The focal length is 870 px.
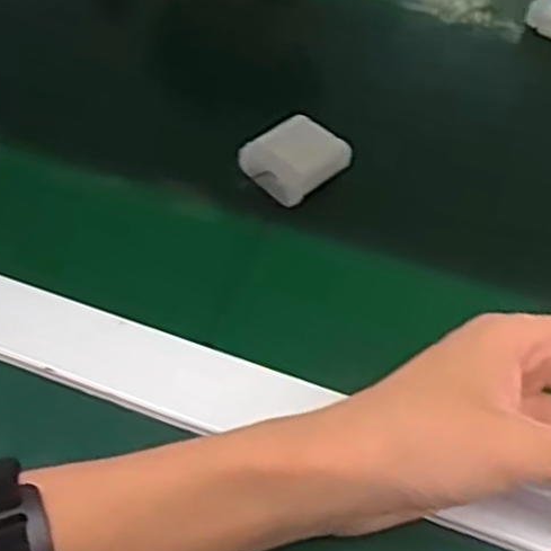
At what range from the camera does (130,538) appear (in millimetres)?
295

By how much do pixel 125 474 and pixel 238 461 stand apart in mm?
39

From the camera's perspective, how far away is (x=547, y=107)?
117.3 cm

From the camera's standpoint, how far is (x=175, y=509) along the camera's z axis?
29.7 cm

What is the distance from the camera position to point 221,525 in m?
0.309

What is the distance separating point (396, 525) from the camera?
0.347m

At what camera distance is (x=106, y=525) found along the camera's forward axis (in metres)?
0.290

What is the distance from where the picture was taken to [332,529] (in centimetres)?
32.8

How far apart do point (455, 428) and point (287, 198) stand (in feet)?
0.630

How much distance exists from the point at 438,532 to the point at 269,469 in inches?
3.35

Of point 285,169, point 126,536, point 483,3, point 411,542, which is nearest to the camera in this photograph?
point 126,536

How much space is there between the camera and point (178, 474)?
298 mm

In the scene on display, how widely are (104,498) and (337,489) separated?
3.15 inches

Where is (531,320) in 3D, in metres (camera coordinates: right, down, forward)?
(0.095, 0.016, 0.339)

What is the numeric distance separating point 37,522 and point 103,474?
27 mm

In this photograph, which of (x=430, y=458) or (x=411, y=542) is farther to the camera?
(x=411, y=542)

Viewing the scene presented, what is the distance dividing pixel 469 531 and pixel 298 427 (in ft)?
0.282

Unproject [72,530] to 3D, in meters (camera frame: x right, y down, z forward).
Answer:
(-0.066, 0.082, 0.287)

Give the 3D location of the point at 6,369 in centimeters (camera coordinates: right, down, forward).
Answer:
(-12.3, 4.3, 39.7)

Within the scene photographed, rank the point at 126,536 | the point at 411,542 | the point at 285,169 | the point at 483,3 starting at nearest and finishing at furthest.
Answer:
the point at 126,536 < the point at 411,542 < the point at 285,169 < the point at 483,3

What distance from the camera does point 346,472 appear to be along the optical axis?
1.009 feet
